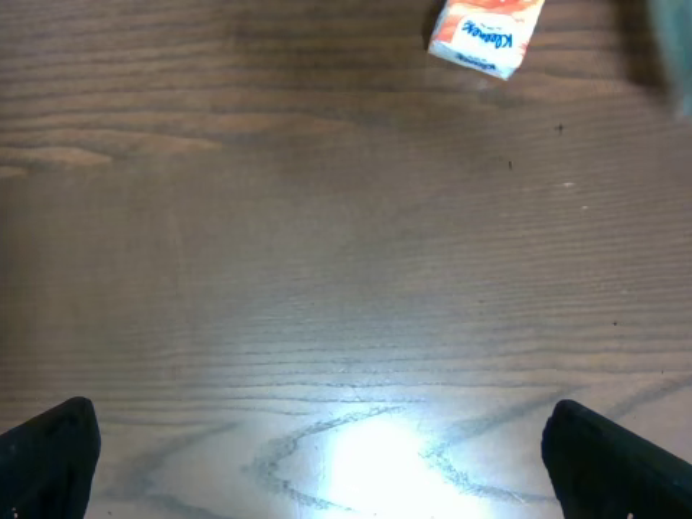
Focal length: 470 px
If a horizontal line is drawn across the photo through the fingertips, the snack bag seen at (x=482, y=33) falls above it.
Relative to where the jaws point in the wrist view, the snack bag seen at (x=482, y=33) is 0.072 meters up.
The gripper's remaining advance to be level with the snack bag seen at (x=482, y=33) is 0.226 meters.
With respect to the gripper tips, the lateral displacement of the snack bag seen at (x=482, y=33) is 0.094 meters right.
